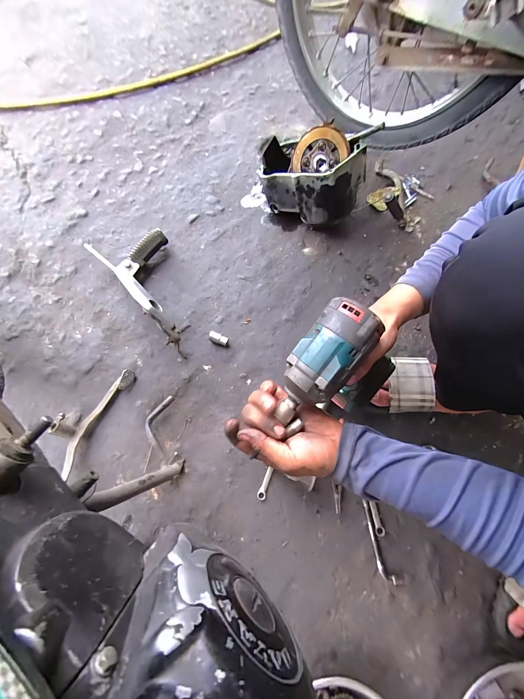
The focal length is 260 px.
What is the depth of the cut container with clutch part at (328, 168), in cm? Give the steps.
Edges: (257, 174), (365, 174)
Physical size ≈ 23.9 cm
Apparent size = 365 - 257 = 108 px
Distance = focal length · physical size / apparent size = 260 · 23.9 / 108 = 57.5 cm
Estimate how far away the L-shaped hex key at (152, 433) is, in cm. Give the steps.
Edges: (171, 395), (161, 457)
Physical size ≈ 11.8 cm
Apparent size = √((171 - 161)² + (457 - 395)²) = 63 px
Distance = focal length · physical size / apparent size = 260 · 11.8 / 63 = 48.7 cm
